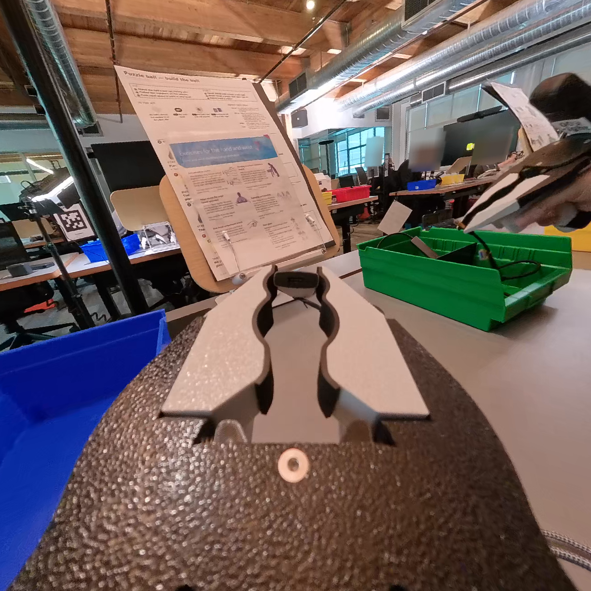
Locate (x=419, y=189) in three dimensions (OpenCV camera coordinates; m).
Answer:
(1.660, -1.417, 3.314)

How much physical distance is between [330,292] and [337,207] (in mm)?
2144

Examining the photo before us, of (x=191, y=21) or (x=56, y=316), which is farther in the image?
(x=191, y=21)

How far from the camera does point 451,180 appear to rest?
11.057 feet

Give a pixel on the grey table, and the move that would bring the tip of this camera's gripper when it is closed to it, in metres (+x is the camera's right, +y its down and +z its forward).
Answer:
[480, 367], offset (0.231, 0.105, 0.158)

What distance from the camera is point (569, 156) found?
0.30 metres

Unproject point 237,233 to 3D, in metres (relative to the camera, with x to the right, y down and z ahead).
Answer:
(-0.110, -0.118, 0.471)

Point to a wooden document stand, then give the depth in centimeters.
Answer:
(198, 256), 43.2 centimeters

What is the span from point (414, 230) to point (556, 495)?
0.54 meters

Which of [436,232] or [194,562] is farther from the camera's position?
[436,232]

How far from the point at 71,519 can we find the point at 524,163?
1.726 feet

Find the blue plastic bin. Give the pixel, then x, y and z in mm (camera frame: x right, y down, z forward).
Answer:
(64, 400), at (-314, 142, 337)

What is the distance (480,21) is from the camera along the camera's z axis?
4388mm

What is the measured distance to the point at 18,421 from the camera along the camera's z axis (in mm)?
313

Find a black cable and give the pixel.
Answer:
(492, 263)

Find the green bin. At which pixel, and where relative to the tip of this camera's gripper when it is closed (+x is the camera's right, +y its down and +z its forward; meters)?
(447, 287), offset (0.241, 0.002, 0.241)

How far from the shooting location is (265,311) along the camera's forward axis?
101mm

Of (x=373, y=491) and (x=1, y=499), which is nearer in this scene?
(x=373, y=491)

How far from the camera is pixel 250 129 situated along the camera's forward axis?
54.1cm

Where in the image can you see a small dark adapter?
(294, 280)

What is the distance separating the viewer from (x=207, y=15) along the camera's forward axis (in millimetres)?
3379

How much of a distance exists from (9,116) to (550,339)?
758.4cm

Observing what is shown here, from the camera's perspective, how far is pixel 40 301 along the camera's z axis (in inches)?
54.93
